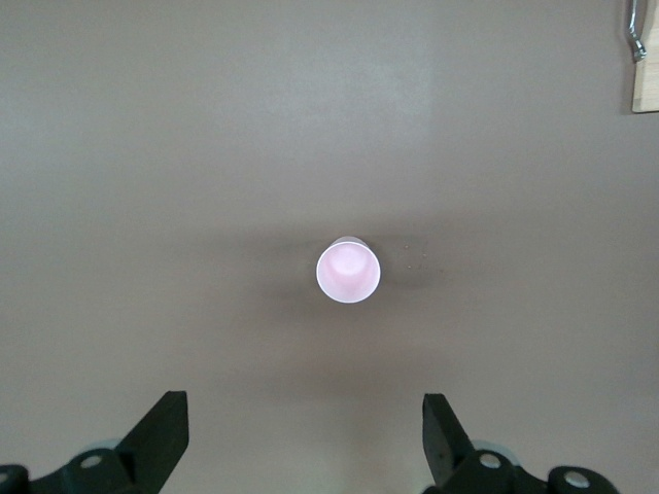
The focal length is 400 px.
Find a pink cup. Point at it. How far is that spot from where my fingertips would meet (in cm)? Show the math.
Where the fingertips would meet: at (307, 402), depth ~ 16.4 cm
Pink cup: at (348, 267), depth ~ 53.1 cm
Ahead = object depth - fingertip depth = 53.1 - 16.4 = 36.7 cm
Right of the fingertips ~ 3.1 cm
Down from the fingertips ~ -4.2 cm
Total distance = sqrt(ahead**2 + right**2 + down**2) = sqrt(36.7**2 + 3.1**2 + (-4.2)**2) = 37.1 cm
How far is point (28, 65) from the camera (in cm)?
50.7
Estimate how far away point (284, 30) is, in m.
0.487
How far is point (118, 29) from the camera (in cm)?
49.3
